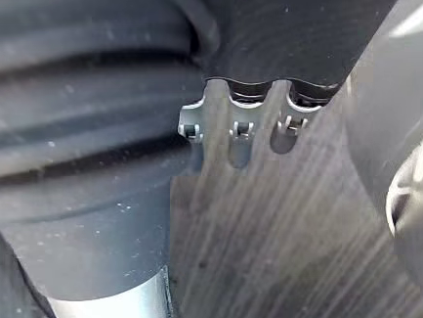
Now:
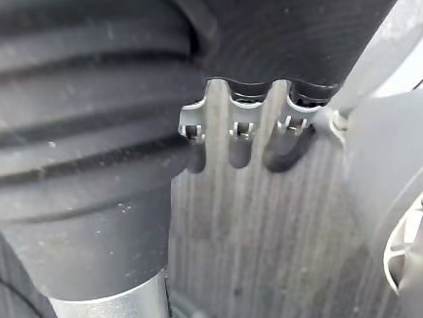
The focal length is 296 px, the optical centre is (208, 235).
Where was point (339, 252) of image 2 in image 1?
[306, 255]
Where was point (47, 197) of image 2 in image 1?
on the gripper
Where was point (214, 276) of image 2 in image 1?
[184, 244]
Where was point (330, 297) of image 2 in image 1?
[285, 292]
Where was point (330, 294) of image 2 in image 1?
[286, 288]
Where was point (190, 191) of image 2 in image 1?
hidden
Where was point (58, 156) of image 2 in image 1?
on the gripper
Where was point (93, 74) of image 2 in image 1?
on the gripper
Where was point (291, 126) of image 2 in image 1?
on the gripper
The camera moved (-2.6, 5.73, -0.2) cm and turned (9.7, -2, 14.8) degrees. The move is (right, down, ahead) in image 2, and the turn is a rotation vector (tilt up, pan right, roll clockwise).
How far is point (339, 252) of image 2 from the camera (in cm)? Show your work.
Same point in image 1: (306, 255)
Lens distortion: small
Without the rotation = (306, 255) rotated by (-9.7, 2, -14.8) degrees = (328, 278)
Shift in y = 278 - 252 = 26 px
Pixels from centre = 278 - 235 = 43 px
Depth = (focal length * move down - pixels from centre * move ahead) / shift = (296 * 5.73 - 43 * (-0.2)) / 26 = (1696.08 - (-8.6)) / 26 = 1704.68 / 26 = 65.6 cm
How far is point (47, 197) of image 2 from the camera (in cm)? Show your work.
Same point in image 1: it moves with the camera, so can't triangulate
Depth by eye: about 5.0 cm
